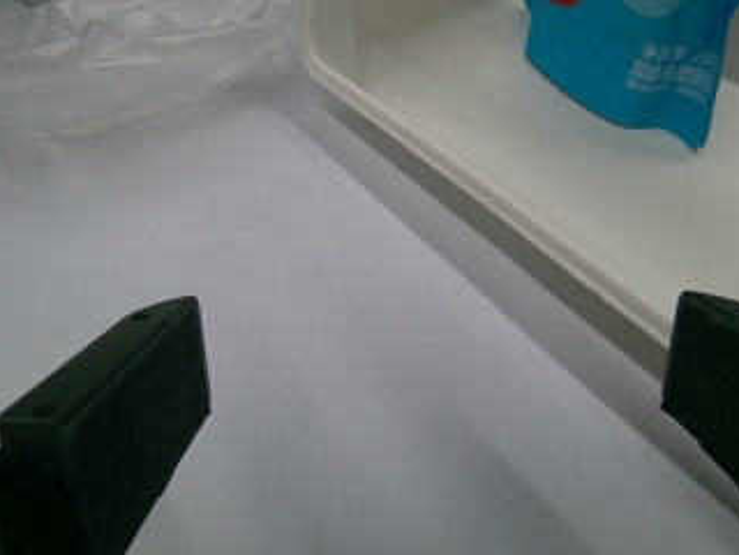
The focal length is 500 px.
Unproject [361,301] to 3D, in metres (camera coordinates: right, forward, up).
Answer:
(-0.002, 0.160, -0.008)

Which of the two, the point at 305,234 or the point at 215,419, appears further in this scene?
the point at 305,234

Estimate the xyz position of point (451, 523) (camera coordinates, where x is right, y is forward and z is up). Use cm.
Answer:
(2.0, 11.9, -5.9)

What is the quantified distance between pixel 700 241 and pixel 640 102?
6.6cm

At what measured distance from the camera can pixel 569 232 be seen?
17.7 centimetres

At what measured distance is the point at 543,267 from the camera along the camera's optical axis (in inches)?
6.56

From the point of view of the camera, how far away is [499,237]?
175mm

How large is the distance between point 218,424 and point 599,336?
4.48 inches

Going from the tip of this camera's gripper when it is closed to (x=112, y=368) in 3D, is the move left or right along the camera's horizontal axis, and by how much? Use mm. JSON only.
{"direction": "left", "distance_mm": 48}

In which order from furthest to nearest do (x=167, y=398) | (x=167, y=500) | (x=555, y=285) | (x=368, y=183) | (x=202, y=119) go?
(x=202, y=119) > (x=368, y=183) > (x=555, y=285) > (x=167, y=500) > (x=167, y=398)

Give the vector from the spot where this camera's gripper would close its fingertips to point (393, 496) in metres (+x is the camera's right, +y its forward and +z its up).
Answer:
(-0.008, 0.011, -0.047)

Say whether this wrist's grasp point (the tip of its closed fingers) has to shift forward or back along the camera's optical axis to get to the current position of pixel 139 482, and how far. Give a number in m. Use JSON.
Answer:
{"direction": "back", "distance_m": 0.042}

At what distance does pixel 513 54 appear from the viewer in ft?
0.843

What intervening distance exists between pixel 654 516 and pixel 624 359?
44mm

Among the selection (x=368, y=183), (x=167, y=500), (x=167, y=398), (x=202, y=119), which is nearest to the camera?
(x=167, y=398)

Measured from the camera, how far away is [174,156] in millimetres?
207

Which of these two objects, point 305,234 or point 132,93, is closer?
point 305,234

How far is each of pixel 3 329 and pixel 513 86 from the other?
22.4 centimetres

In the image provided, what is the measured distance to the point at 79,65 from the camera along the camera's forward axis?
0.232m

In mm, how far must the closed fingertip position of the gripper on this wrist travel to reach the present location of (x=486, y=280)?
58

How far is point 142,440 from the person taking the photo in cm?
7.1

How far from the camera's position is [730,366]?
0.243ft

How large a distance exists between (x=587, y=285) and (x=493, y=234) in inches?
1.52

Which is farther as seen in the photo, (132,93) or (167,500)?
(132,93)

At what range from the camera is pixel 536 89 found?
23.6cm

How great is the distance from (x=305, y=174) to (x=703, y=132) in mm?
161

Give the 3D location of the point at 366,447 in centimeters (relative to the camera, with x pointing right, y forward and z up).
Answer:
(-0.1, 13.1, -4.4)
